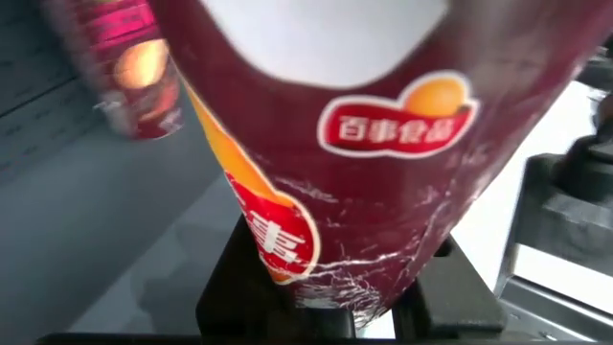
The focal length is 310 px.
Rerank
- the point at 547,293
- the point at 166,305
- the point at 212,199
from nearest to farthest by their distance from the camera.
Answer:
the point at 166,305
the point at 212,199
the point at 547,293

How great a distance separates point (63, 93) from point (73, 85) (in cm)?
1.1

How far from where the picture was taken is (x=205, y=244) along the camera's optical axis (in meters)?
0.26

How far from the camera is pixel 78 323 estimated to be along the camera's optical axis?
0.708 feet

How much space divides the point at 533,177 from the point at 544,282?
0.17 metres

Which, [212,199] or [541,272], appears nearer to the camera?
[212,199]

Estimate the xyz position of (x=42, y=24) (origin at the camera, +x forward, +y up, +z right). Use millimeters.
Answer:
(253, 124, -214)

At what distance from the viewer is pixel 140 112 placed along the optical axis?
296 mm

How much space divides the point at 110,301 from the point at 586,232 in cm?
52.8

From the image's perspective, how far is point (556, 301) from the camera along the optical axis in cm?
36.4

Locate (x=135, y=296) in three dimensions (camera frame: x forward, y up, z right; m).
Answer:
(0.231, -0.088, -0.126)

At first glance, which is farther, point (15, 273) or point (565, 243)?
point (565, 243)

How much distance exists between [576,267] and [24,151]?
59.9cm

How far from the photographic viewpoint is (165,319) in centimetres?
22.4

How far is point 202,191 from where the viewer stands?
29.5cm

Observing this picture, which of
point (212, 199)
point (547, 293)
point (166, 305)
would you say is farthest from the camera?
point (547, 293)

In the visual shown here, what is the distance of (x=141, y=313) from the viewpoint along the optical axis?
22.4cm

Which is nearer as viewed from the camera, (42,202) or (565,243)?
(42,202)

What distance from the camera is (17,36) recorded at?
24.3 cm

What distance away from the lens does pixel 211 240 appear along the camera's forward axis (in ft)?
0.87

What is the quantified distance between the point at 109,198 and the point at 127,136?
0.07 m

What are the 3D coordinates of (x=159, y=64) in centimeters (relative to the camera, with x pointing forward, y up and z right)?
(27.3, 9.8, -12.9)

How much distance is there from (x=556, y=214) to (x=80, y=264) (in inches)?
21.58
